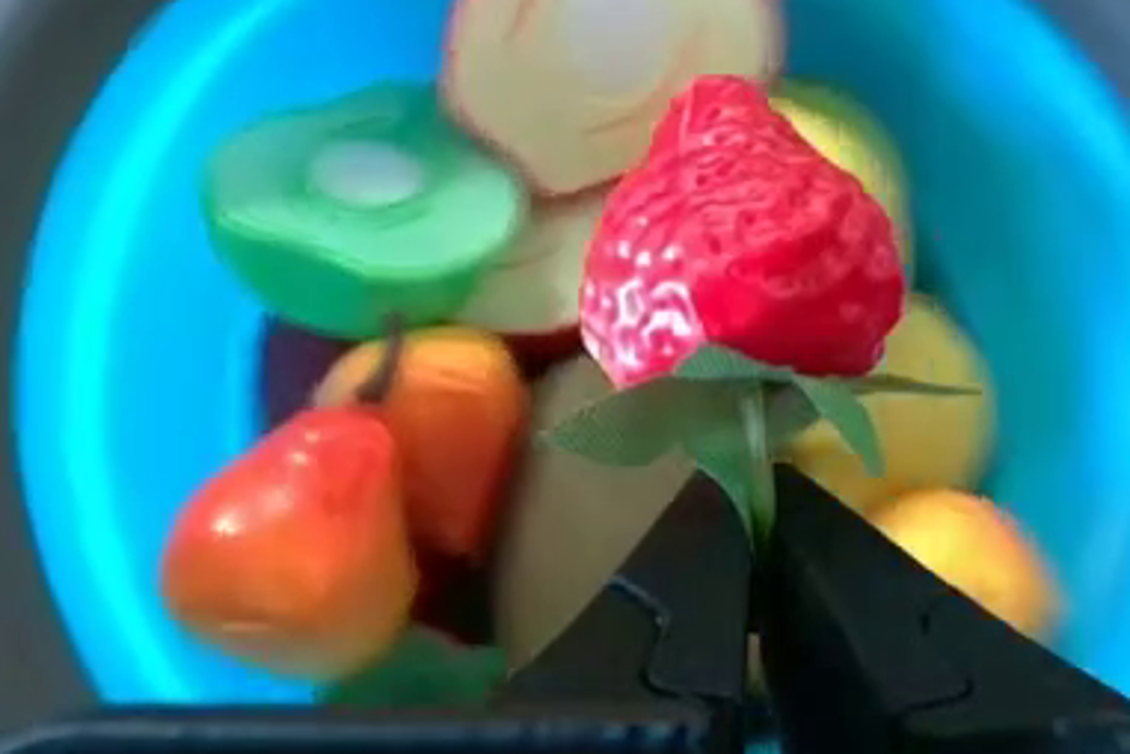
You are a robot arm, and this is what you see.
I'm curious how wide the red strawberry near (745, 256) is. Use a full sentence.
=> The red strawberry near (745, 256) has a width of 32mm.
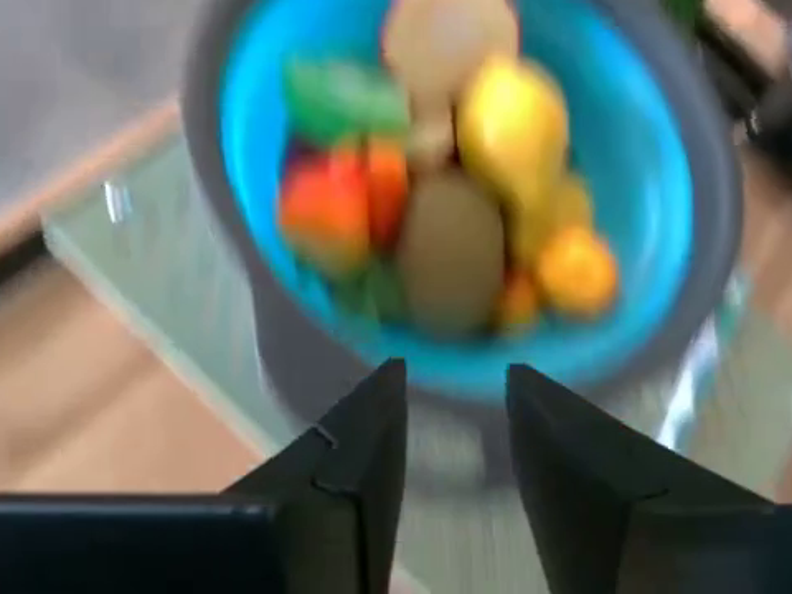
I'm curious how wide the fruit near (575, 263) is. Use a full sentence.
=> The fruit near (575, 263) has a width of 32mm.
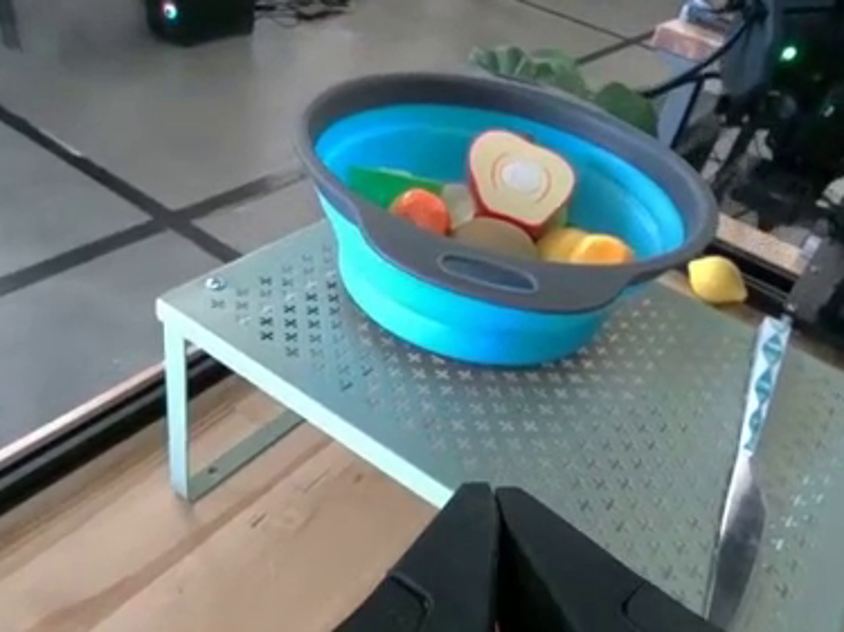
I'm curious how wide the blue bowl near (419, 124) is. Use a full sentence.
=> The blue bowl near (419, 124) has a width of 147mm.
